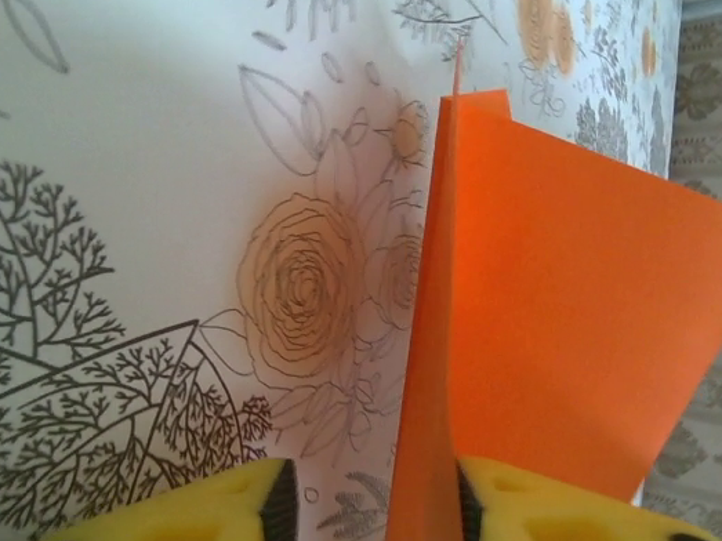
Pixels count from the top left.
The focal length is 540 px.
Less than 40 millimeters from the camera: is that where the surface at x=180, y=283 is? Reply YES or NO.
NO.
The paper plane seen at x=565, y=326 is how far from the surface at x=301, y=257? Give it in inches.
2.2 inches.
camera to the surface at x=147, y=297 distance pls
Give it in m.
0.084 meters.
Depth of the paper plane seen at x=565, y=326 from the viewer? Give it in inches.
4.2 inches.
